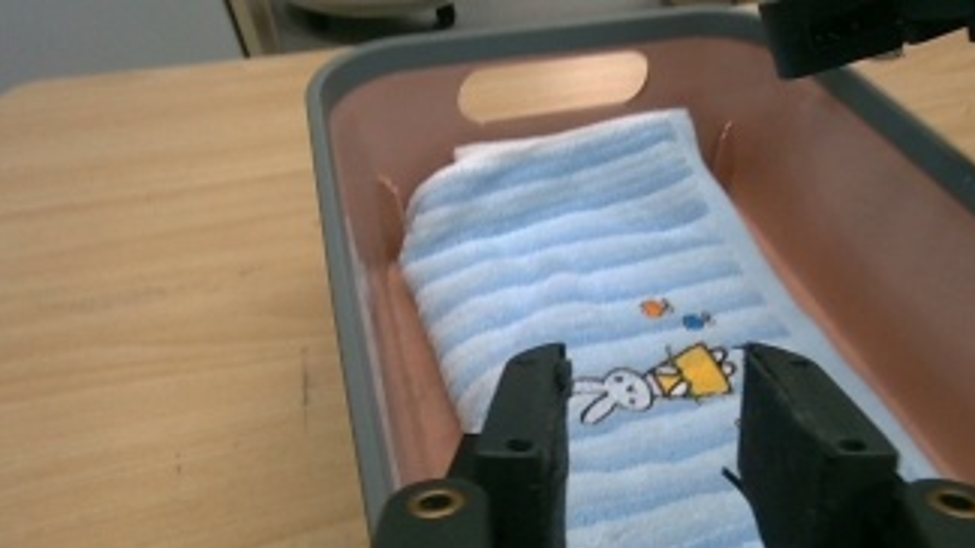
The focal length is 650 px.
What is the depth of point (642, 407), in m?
0.220
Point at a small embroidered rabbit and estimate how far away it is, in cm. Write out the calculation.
Pixel: (690, 374)
Edges: (595, 395), (730, 364)
Apparent span = sqrt((730 - 595)**2 + (395 - 364)**2) = 139 px
Real span ~ 5.1 cm
Depth = focal length * real span / apparent span = 650 * 5.1 / 139 = 23.8 cm
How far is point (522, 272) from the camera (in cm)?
25.5
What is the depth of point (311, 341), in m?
0.259
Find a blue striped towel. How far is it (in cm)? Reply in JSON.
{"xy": [579, 248], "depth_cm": 26.6}
